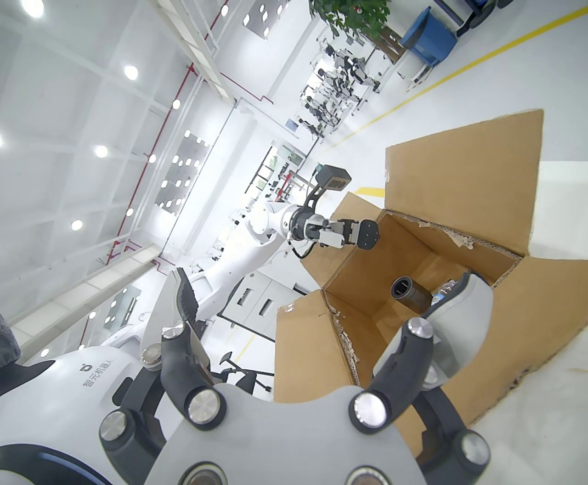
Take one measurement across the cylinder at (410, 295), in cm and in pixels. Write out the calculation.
Real span: about 5.0 cm
Opposite edges: (404, 305), (419, 284)
Apparent span = sqrt((419 - 404)^2 + (305 - 284)^2) = 26 px
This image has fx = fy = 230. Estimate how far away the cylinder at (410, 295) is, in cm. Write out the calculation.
Distance = focal length * real span / apparent span = 230 * 5.0 / 26 = 44.2 cm
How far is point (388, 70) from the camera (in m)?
3.89
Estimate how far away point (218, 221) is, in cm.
596.3
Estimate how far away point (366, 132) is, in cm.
367.1
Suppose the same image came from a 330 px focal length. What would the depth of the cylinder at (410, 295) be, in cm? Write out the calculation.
Distance = focal length * real span / apparent span = 330 * 5.0 / 26 = 63.5 cm
